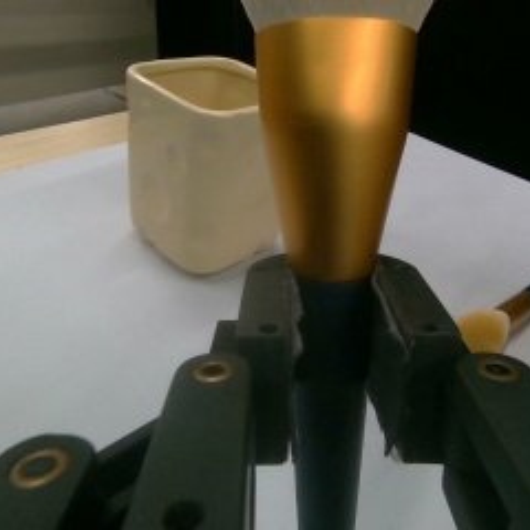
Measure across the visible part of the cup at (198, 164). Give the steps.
Actual span: about 13.4 cm
Endpoints: (190, 57), (208, 273)
Apparent span = sqrt((208 - 190)^2 + (273 - 57)^2) = 217 px
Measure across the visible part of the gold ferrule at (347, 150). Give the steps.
Actual span: about 2.2 cm
Endpoints: (268, 150), (400, 150)
Apparent span = 400 - 268 = 132 px
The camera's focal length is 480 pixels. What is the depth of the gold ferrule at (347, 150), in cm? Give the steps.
Distance from the camera = focal length * actual span / apparent span = 480 * 2.2 / 132 = 8.0 cm
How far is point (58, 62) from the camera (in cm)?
141.5
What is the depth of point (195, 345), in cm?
25.8
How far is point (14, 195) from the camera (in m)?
0.34
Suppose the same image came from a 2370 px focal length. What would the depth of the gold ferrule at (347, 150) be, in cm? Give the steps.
Distance from the camera = focal length * actual span / apparent span = 2370 * 2.2 / 132 = 39.5 cm
